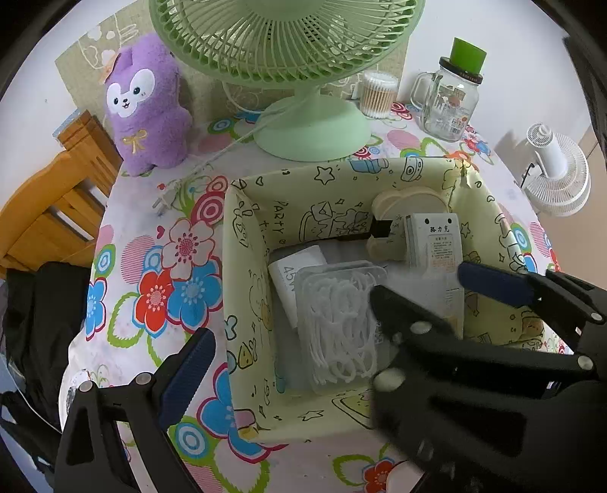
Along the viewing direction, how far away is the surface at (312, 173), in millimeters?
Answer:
The surface at (312, 173) sits about 141 mm away.
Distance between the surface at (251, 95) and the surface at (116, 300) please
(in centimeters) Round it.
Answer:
That's roughly 37 cm.
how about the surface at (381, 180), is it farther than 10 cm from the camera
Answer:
Yep.
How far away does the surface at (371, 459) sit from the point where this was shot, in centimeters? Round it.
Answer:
Approximately 15 cm.
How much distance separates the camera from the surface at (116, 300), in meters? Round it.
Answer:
Its depth is about 0.21 m.
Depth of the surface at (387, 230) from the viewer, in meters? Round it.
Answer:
I'd say 0.18 m.
